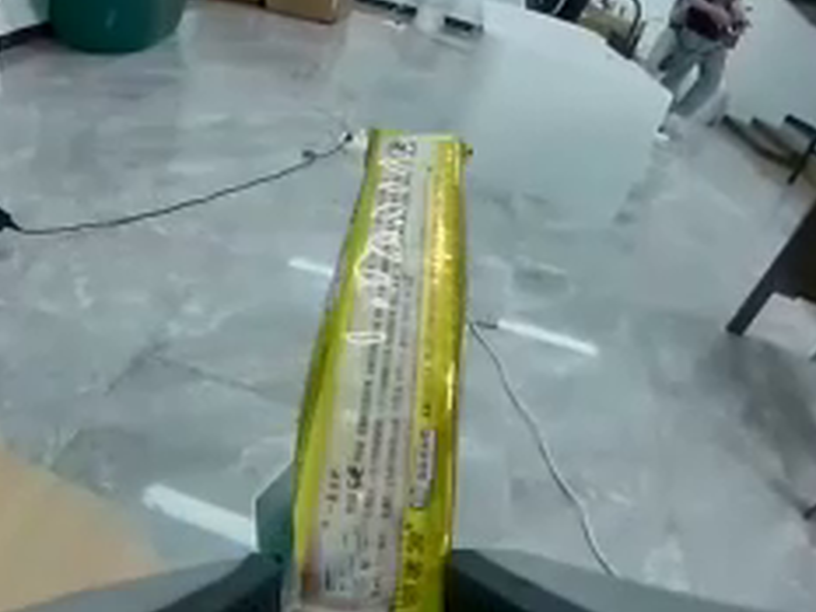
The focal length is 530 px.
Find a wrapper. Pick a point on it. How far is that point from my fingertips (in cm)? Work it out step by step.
Where the fingertips would meet: pixel (394, 533), depth ≈ 11.0 cm
Wrapper: pixel (386, 463), depth ≈ 11.3 cm
Forward = object depth - fingertip depth = 11.3 - 11.0 = 0.3 cm
Right of the fingertips ≈ -0.2 cm
Down from the fingertips ≈ -1.5 cm
Total distance = √(forward² + right² + down²) = √(0.3² + (-0.2)² + (-1.5)²) = 1.5 cm
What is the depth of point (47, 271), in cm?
118.8
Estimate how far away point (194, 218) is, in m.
1.488
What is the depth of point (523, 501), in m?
0.975
